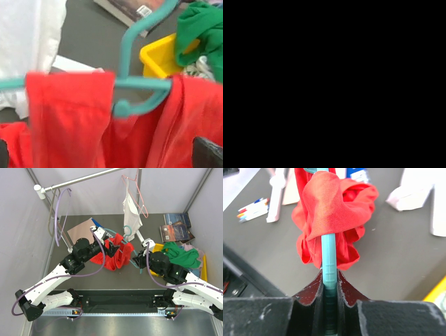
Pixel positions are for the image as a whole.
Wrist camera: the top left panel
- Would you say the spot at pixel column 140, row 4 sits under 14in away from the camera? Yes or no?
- No
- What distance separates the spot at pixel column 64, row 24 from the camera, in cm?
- Its depth is about 66.9cm.
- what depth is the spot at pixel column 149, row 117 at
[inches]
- Somewhere near 8.5in.
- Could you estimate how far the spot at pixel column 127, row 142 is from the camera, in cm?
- It's 23.2cm away.
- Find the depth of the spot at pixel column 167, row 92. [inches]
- The spot at pixel column 167, row 92 sits about 7.9in away.
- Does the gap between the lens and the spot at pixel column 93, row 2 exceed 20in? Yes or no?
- Yes
